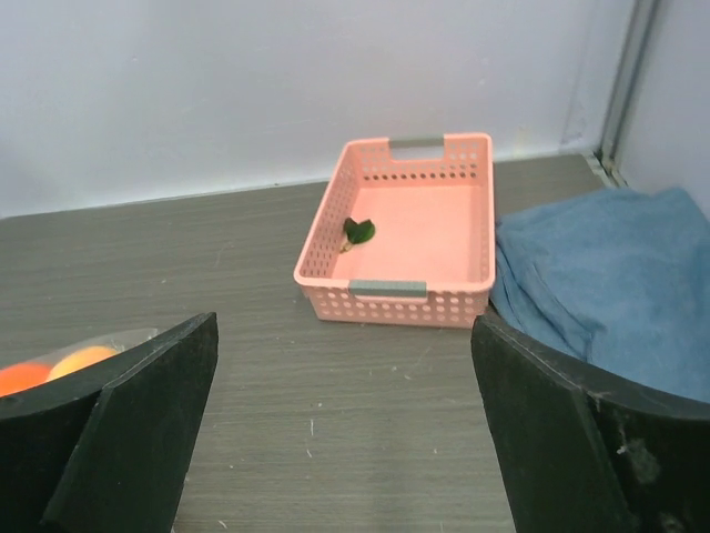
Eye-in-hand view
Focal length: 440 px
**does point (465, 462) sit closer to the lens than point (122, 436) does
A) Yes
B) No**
B)

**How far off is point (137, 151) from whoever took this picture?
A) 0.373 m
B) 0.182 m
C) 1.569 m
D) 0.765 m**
D)

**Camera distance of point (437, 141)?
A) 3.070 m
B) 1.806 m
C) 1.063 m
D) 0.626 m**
D)

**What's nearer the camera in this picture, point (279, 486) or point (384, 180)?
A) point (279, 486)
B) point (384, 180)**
A)

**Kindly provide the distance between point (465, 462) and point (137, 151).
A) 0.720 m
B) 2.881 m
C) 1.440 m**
A)

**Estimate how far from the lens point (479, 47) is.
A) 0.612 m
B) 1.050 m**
A)

